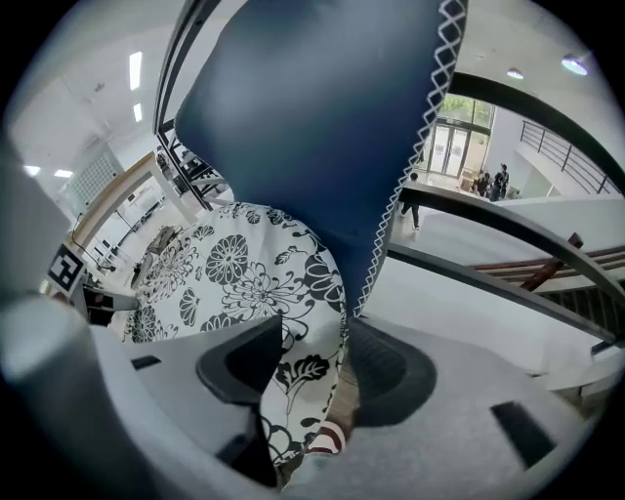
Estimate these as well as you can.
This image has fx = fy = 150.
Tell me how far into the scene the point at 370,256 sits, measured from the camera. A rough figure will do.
6in
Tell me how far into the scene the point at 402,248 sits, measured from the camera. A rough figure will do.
13in
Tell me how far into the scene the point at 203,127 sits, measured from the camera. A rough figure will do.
8in
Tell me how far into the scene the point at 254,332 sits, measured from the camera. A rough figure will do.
3in
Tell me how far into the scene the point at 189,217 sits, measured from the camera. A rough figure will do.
30in
